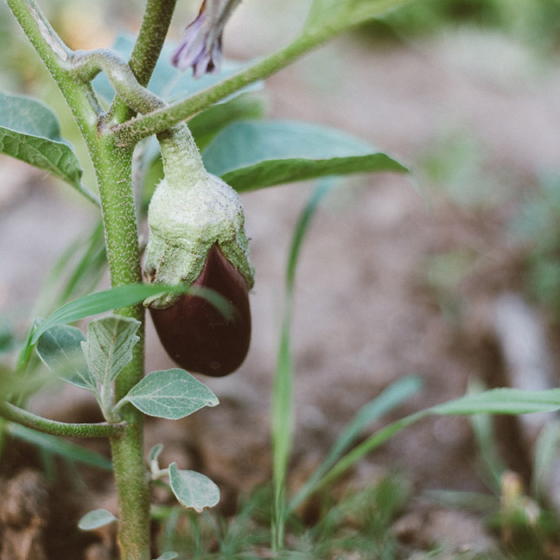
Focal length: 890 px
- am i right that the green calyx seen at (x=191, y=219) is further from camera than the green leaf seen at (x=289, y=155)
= nope
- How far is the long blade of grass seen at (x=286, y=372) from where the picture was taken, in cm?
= 42.6
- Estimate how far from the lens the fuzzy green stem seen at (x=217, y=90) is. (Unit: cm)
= 26.7
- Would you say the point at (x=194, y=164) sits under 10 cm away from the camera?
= nope
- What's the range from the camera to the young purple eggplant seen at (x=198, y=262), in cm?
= 30.4
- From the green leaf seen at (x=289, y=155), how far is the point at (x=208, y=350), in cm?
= 11.2
